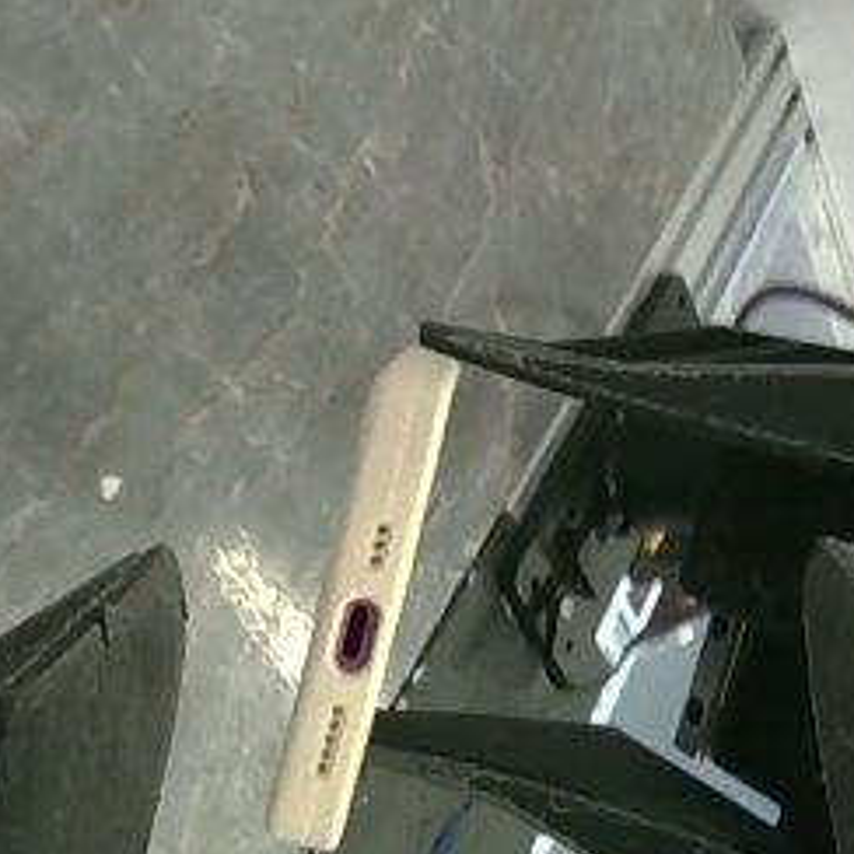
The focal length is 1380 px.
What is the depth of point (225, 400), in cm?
42.7
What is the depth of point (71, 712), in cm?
10.9
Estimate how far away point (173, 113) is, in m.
0.408
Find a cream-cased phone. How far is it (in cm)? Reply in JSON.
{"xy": [404, 421], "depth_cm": 21.0}
